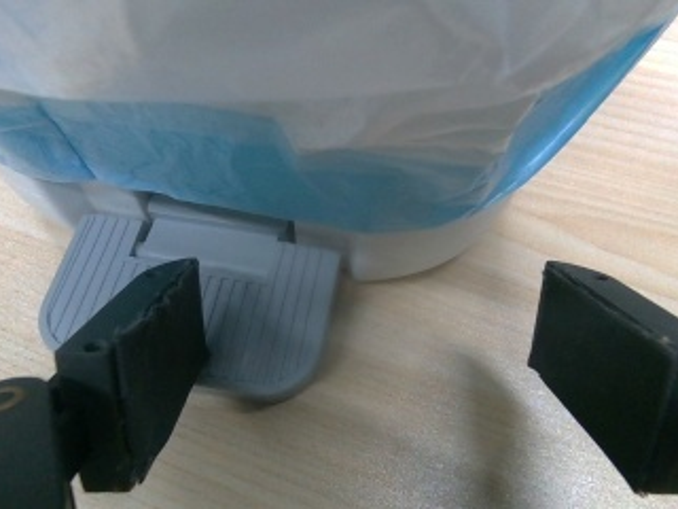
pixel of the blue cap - No blue cap in this image.
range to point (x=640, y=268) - 138 mm.
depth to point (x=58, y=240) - 134 mm.
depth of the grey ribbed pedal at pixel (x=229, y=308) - 95 mm.
